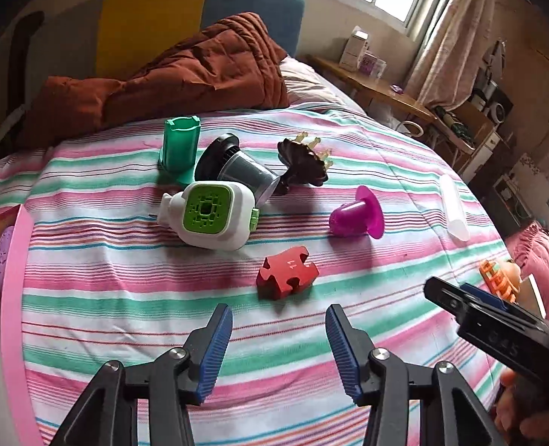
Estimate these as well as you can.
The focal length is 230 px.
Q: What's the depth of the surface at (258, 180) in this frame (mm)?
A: 197
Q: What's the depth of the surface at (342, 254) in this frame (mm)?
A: 213
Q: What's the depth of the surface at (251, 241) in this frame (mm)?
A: 200
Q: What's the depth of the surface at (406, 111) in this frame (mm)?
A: 804
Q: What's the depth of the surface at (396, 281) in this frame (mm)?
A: 206
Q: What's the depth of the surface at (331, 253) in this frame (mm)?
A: 211
